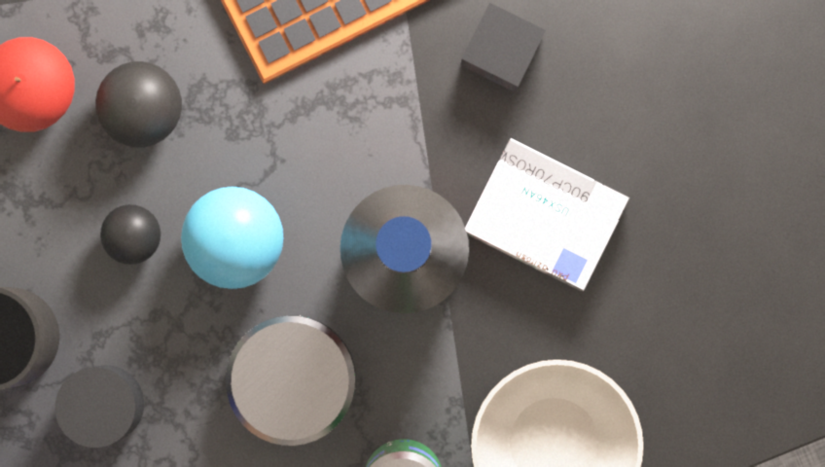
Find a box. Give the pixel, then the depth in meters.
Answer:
[546,215], 1.510 meters

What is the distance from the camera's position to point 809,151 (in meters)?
1.541

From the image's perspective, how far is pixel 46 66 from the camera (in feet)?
4.882

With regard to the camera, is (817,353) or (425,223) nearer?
(425,223)

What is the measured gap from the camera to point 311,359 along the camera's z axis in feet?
4.920

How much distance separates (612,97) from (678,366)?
0.186m

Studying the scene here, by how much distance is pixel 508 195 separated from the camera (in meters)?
1.511

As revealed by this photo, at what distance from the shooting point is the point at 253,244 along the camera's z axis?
1474 mm

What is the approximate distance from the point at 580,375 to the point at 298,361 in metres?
0.186

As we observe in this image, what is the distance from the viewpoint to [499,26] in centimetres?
150.2

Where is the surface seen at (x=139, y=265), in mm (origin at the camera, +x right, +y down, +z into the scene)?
(-183, 21, 1537)

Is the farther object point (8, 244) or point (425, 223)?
point (8, 244)

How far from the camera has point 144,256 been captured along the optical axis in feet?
4.948

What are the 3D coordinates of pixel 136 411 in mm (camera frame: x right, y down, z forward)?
(-180, 116, 1492)

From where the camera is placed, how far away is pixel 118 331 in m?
1.535

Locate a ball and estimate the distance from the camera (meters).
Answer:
[232,237], 1.470 meters

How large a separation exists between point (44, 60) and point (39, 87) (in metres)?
0.018

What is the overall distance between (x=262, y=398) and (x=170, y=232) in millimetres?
132
